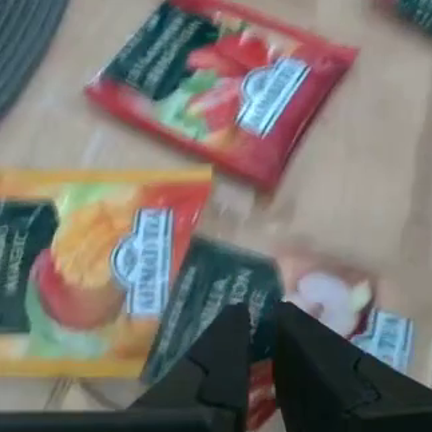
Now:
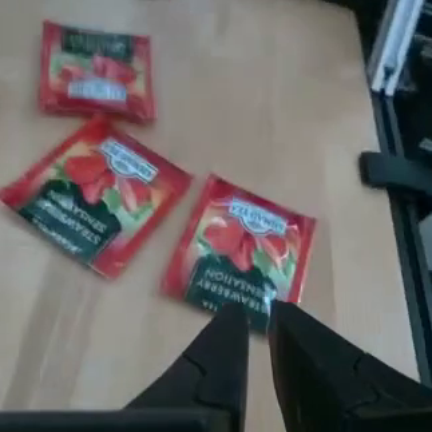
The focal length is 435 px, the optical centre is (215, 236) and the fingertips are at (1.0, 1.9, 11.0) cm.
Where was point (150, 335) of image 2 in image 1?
out of view
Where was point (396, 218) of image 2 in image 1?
out of view
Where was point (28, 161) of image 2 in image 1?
out of view
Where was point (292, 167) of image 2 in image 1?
out of view
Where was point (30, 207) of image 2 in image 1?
[409, 1]
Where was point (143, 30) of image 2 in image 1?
out of view
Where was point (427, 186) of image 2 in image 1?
out of view
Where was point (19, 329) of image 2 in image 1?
[413, 134]
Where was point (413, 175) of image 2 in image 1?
out of view
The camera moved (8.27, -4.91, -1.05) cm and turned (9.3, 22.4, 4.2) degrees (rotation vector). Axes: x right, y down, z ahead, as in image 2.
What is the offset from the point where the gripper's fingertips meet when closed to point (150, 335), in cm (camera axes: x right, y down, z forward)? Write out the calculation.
Same point in image 1: out of view, so can't triangulate
Depth ≈ 18.7 cm
Right of the camera = (x − centre x) × depth / focal length = (150 − 215) × 18.7 / 435 = -2.8 cm
Down from the camera = (y − centre y) × depth / focal length = (335 − 236) × 18.7 / 435 = 4.3 cm
Offset = (right, down, depth) − fingertips = (-2.8, 4.3, 18.7) − (1.0, 1.9, 11.0) = (-3.8, 2.4, 7.7) cm
If I closed now, would that point be between the fingertips? no
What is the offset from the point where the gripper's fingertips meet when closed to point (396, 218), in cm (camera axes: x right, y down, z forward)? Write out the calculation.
Same point in image 1: out of view, so can't triangulate
Depth ≈ 26.6 cm
Right of the camera = (x − centre x) × depth / focal length = (396 − 215) × 26.6 / 435 = 11.1 cm
Down from the camera = (y − centre y) × depth / focal length = (218 − 236) × 26.6 / 435 = -1.1 cm
Offset = (right, down, depth) − fingertips = (11.1, -1.1, 26.6) − (1.0, 1.9, 11.0) = (10.1, -3.0, 15.6) cm
If I closed now, would that point be between the fingertips? no
